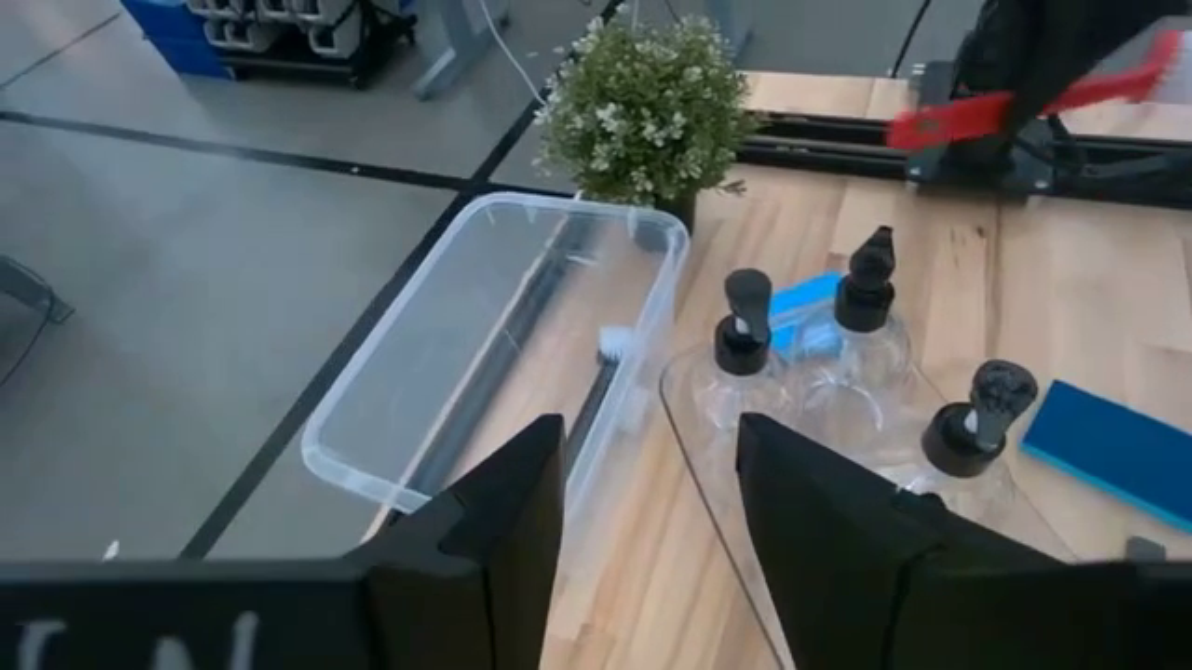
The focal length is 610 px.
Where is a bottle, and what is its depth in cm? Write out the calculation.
Position in the image: (850, 345)
Endpoints: (809, 314), (909, 360)
Apparent size = √((909 − 809)² + (360 − 314)²) = 110 px
Real size ≈ 6.4 cm
Distance from the camera = focal length × real size ÷ apparent size = 610 × 6.4 ÷ 110 = 35.5 cm
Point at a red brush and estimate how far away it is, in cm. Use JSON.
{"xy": [965, 120], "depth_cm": 30.9}
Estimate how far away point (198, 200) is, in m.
2.476
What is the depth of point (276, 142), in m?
2.657
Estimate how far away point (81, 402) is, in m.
1.887
